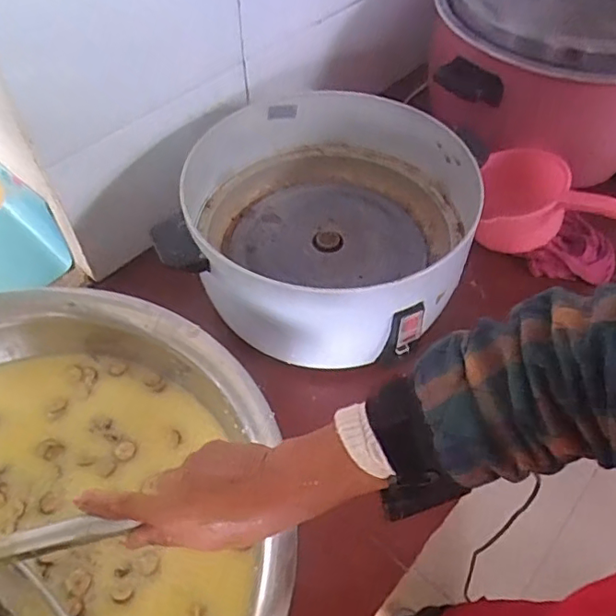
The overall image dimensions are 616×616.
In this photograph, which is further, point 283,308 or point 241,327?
point 241,327

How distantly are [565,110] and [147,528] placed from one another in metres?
0.824

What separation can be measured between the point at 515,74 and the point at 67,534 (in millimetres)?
853

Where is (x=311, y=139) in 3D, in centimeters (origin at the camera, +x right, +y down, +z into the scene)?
(0.6, -28.6, 96.8)

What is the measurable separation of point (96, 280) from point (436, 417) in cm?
72.7

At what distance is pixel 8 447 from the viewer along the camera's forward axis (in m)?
0.674

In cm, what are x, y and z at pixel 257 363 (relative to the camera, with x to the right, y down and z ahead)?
(-7.3, 7.9, 82.7)

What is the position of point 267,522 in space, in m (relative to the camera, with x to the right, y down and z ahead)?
(-0.029, 0.155, 0.417)

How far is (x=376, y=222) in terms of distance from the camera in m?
0.914

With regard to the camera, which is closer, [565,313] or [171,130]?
[565,313]

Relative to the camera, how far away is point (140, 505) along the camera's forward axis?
16.83 inches

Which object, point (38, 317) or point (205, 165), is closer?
point (38, 317)

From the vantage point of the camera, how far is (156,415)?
0.699 metres

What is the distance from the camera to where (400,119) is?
0.903m

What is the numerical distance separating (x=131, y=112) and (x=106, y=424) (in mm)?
451

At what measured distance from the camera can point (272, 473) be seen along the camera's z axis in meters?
0.419

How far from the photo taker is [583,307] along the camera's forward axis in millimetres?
346

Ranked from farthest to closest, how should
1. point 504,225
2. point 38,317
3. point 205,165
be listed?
1. point 205,165
2. point 504,225
3. point 38,317

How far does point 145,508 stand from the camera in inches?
16.77

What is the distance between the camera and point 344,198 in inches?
37.79

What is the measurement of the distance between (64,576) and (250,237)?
20.41 inches

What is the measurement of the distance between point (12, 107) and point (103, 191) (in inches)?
7.14

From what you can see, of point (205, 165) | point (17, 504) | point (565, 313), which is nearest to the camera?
point (565, 313)
